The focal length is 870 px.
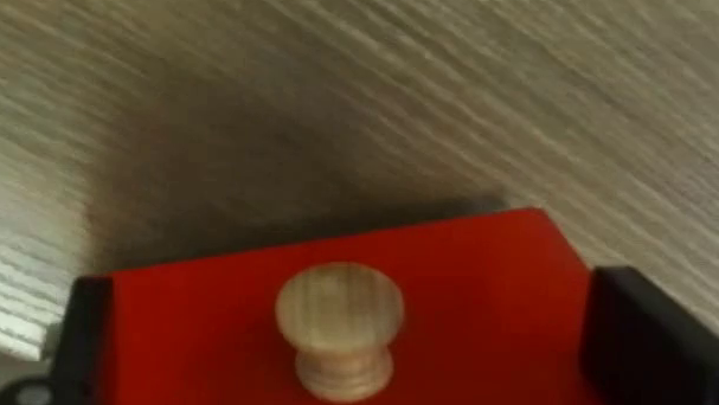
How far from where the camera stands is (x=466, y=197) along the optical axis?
0.230 m

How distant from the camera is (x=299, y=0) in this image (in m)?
0.193

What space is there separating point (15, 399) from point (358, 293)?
0.074 meters

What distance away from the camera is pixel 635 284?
6.21 inches

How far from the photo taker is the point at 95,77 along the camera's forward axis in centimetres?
19.2

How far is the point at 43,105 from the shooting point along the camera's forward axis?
0.194 m

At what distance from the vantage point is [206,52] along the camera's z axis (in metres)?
0.195

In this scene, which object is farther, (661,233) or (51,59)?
(661,233)

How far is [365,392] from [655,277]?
123mm

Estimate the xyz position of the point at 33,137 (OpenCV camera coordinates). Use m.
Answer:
(-0.077, -0.015, 0.197)

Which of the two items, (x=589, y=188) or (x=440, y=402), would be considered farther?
(x=589, y=188)

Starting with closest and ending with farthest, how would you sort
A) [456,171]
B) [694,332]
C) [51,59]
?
[694,332]
[51,59]
[456,171]

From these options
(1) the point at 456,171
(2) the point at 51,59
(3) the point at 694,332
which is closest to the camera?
(3) the point at 694,332

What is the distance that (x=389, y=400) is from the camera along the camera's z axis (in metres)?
0.163

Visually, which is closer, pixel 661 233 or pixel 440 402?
pixel 440 402

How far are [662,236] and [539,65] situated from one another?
66 mm

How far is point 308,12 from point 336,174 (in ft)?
0.141

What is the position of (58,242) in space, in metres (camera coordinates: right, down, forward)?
(-0.077, 0.010, 0.213)

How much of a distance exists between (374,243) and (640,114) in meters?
0.073

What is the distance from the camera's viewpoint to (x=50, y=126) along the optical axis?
7.73 inches

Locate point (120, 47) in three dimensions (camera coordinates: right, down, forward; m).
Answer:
(-0.054, -0.035, 0.190)

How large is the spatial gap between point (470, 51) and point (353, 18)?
2.9 centimetres

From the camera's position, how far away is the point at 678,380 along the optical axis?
0.141 m
